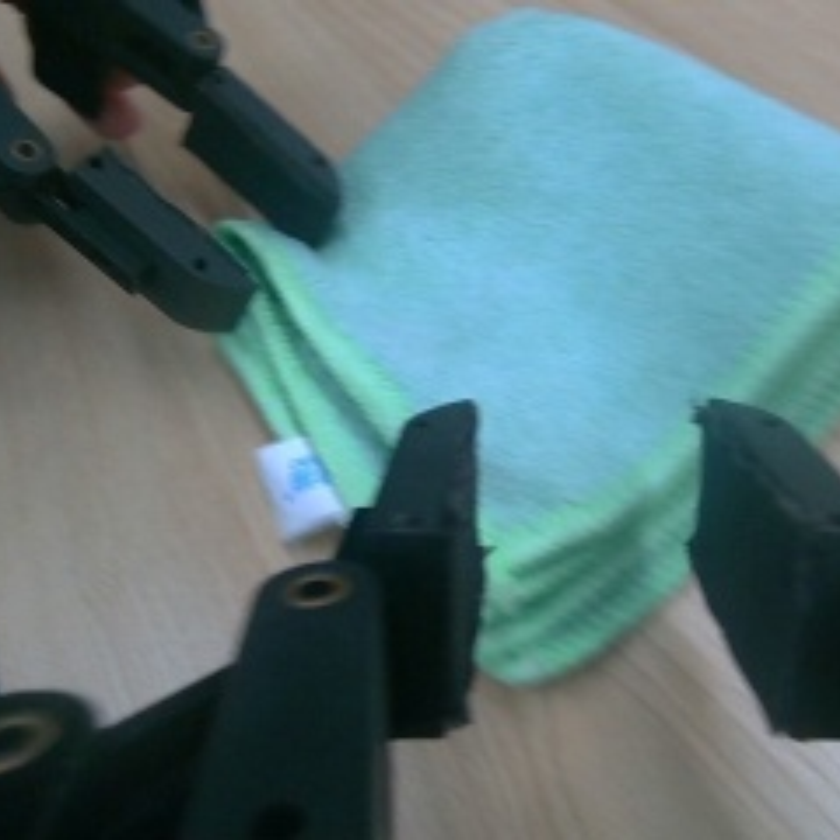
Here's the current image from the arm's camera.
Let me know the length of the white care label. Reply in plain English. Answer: The longest visible dimension of the white care label is 21 mm.
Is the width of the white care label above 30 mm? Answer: no
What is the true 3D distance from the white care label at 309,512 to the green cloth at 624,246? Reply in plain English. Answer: The actual distance between the white care label at 309,512 and the green cloth at 624,246 is close to 85 mm.
